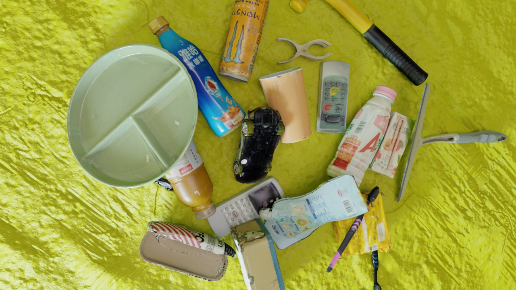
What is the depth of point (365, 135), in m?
0.664
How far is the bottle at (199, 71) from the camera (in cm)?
62.2
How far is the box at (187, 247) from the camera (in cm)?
64.9
